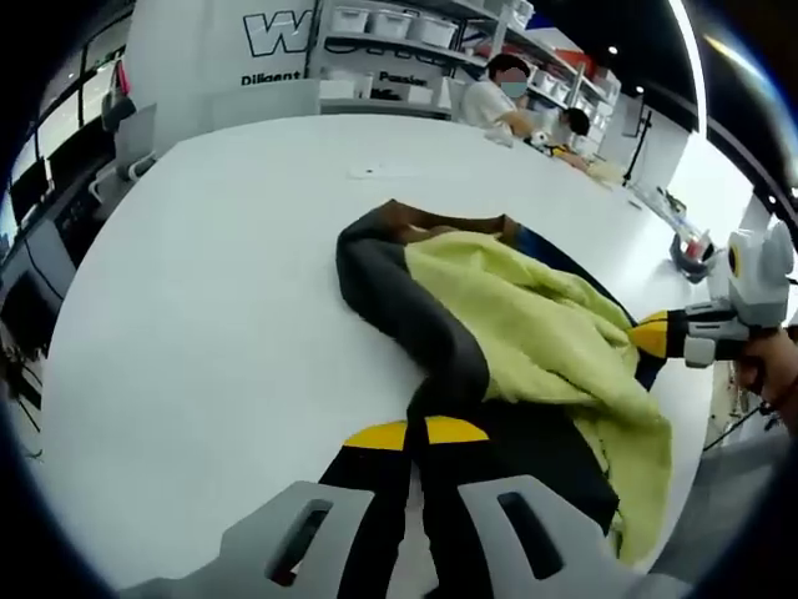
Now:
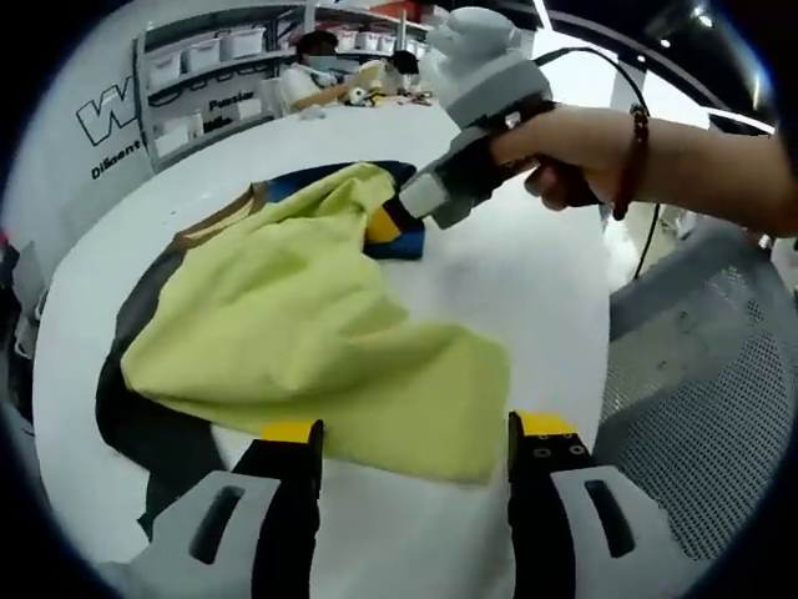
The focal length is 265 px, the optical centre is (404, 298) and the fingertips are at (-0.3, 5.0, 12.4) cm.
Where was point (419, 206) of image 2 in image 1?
[693, 355]
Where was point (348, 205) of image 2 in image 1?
[611, 314]
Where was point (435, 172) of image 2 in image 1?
[716, 342]
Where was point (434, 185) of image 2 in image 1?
[712, 350]
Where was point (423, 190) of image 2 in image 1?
[701, 347]
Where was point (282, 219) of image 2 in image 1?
[562, 294]
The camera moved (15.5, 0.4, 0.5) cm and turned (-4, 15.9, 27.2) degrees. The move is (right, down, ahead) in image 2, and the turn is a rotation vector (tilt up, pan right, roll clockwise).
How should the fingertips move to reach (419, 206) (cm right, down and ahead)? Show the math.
In image 1: (693, 355)
Lens distortion: too large to triangulate
Depth ≈ 16.9 cm
Right of the camera ≈ 1.0 cm
Down from the camera ≈ -6.2 cm
Offset = (right, down, depth) - fingertips = (1.0, -6.2, 16.9) - (-0.3, 5.0, 12.4) = (1.3, -11.2, 4.5) cm
Would the fingertips close on that exact spot? no
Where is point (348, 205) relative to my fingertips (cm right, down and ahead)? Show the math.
In image 1: (611, 314)
Lens distortion: too large to triangulate
Depth ≈ 23.9 cm
Right of the camera ≈ -5.4 cm
Down from the camera ≈ -9.0 cm
Offset = (right, down, depth) - fingertips = (-5.4, -9.0, 23.9) - (-0.3, 5.0, 12.4) = (-5.1, -14.0, 11.5) cm
Would the fingertips close on that exact spot? no
